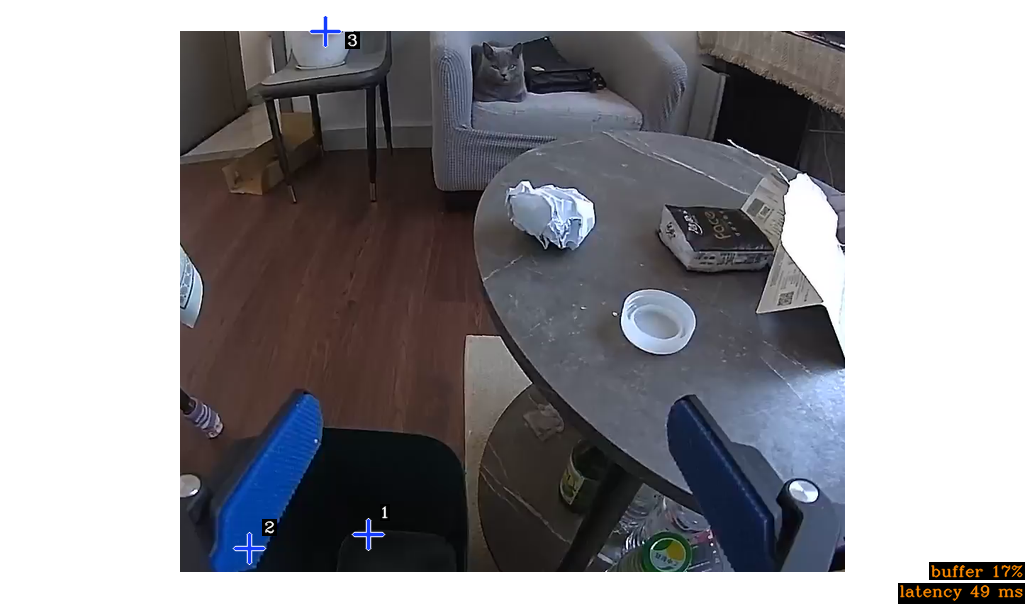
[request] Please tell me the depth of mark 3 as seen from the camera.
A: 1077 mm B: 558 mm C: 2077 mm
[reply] A
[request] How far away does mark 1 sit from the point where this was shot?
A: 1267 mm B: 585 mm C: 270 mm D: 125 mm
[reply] B
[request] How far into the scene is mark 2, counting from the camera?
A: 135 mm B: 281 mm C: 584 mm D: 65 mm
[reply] D
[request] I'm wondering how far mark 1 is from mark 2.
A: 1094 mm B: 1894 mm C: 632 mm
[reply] C
